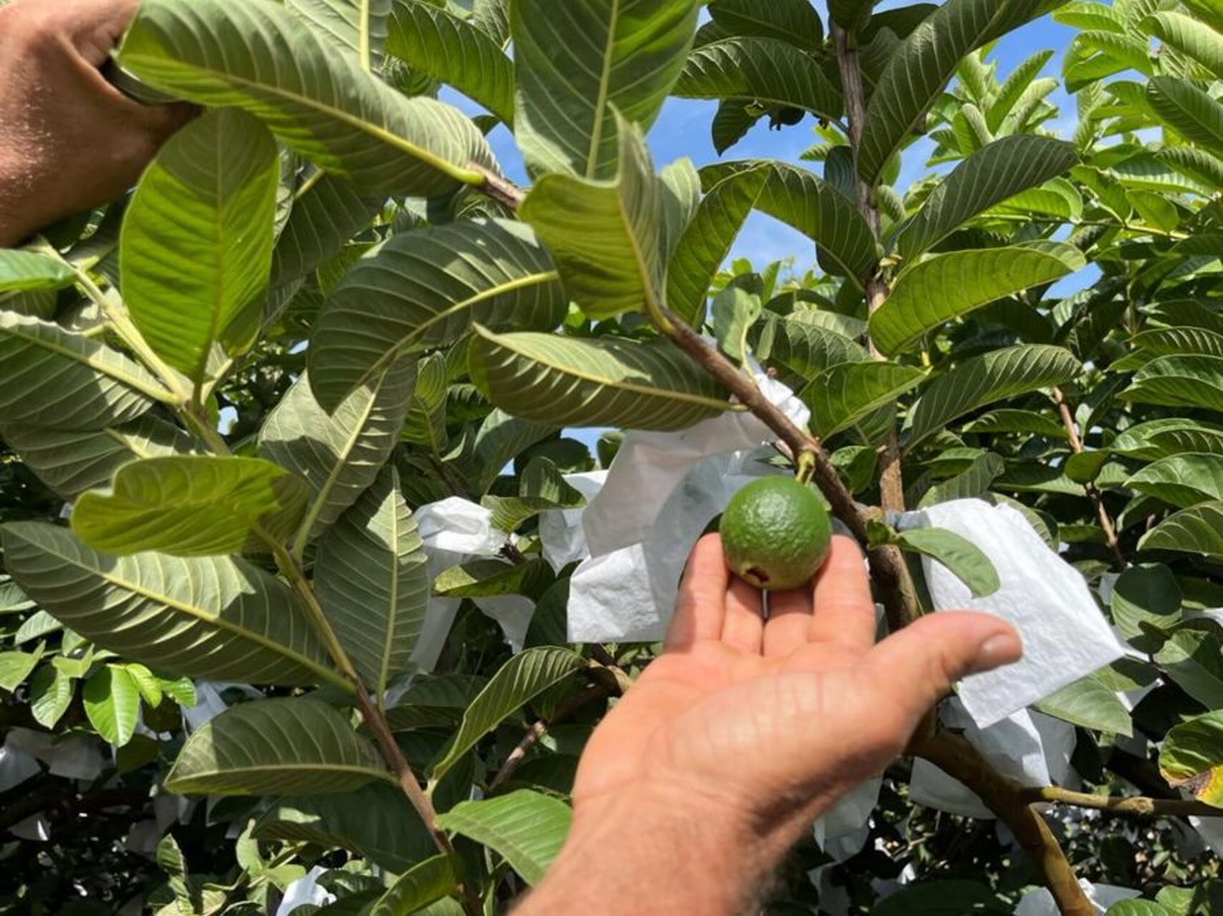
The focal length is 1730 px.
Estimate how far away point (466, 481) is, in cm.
126.5
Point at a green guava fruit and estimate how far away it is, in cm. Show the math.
Pixel: (775, 533)
Edge pixels: (769, 589), (782, 477)
Size in pixels = √((782 − 769)² + (589 − 477)²) = 113 px
Physical size ≈ 5.6 cm
Distance from the camera = focal length × physical size / size in pixels = 1730 × 5.6 / 113 = 85.7 cm
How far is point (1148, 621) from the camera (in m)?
1.077
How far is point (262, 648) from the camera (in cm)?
88.7
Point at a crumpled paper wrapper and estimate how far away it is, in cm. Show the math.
Pixel: (1021, 605)
Edge pixels: (958, 499), (1061, 687)
Size in pixels = √((1061 − 958)² + (687 − 499)²) = 214 px
Physical size ≈ 11.8 cm
Distance from the camera = focal length × physical size / size in pixels = 1730 × 11.8 / 214 = 95.4 cm
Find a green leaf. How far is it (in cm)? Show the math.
Pixel: (201, 239)
Edge pixels: (180, 370), (226, 109)
Size in pixels = √((226 − 180)² + (370 − 109)²) = 265 px
Physical size ≈ 12.1 cm
Distance from the camera = focal length × physical size / size in pixels = 1730 × 12.1 / 265 = 79.0 cm
